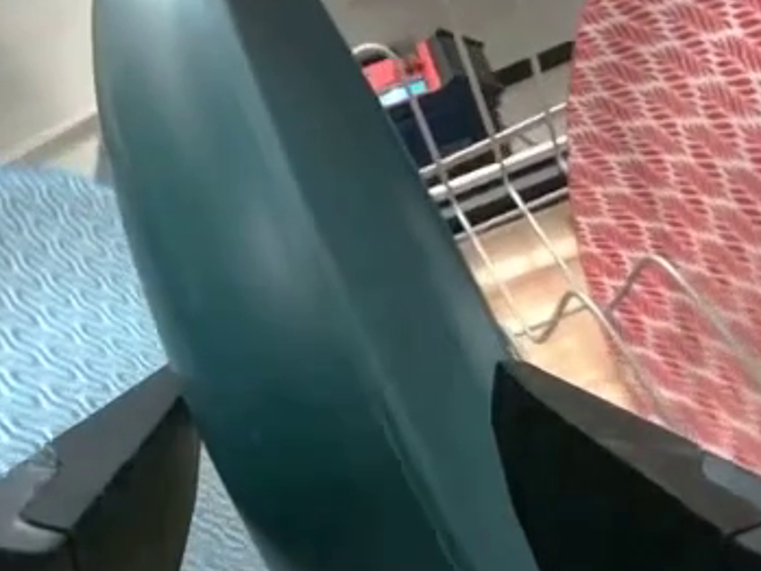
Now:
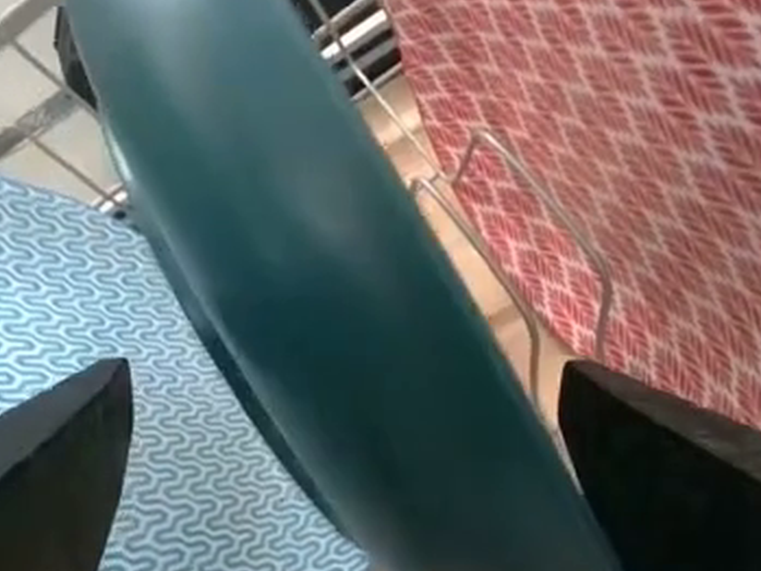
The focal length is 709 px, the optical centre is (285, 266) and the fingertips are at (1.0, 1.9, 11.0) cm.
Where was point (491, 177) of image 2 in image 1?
[649, 315]
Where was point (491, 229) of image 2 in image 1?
[638, 372]
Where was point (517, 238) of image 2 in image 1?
[669, 387]
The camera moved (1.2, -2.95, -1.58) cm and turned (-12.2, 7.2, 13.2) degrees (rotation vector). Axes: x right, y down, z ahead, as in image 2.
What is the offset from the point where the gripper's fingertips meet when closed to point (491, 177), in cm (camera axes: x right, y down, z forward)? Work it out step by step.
Match in image 1: (649, 315)
Lens distortion: small
Corrected for the turn = (649, 315) rotated by (12.2, -7.2, -13.2) degrees = (533, 94)
Shift in y = 94 − 177 = -83 px
Pixels from centre = 94 − 266 = -172 px
Depth = (focal length × move down − pixels from centre × move ahead) / shift = (709 × (-2.95) − (-172) × (-1.58)) / (-83) = (-2091.55 − 271.76) / (-83) = -2363.31 / (-83) = 28.5 cm
Right of the camera = (x − centre x) × depth / focal length = (491 − 285) × 28.5 / 709 = 8.3 cm
Down from the camera = (y − centre y) × depth / focal length = (177 − 266) × 28.5 / 709 = -3.6 cm
Offset = (right, down, depth) − fingertips = (8.3, -3.6, 28.5) − (1.0, 1.9, 11.0) = (7.3, -5.5, 17.5) cm
Would the fingertips close on that exact spot? no
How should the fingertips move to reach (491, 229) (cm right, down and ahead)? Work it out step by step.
Match in image 1: (638, 372)
Lens distortion: small
Corrected for the turn = (638, 372) rotated by (12.2, -7.2, -13.2) degrees = (531, 150)
Shift in y = 150 − 229 = -79 px
Pixels from centre = 150 − 266 = -116 px
Depth = (focal length × move down − pixels from centre × move ahead) / shift = (709 × (-2.95) − (-116) × (-1.58)) / (-79) = (-2091.55 − 183.28) / (-79) = -2274.83 / (-79) = 28.8 cm
Right of the camera = (x − centre x) × depth / focal length = (491 − 285) × 28.8 / 709 = 8.4 cm
Down from the camera = (y − centre y) × depth / focal length = (229 − 266) × 28.8 / 709 = -1.5 cm
Offset = (right, down, depth) − fingertips = (8.4, -1.5, 28.8) − (1.0, 1.9, 11.0) = (7.4, -3.4, 17.8) cm
Would the fingertips close on that exact spot? no
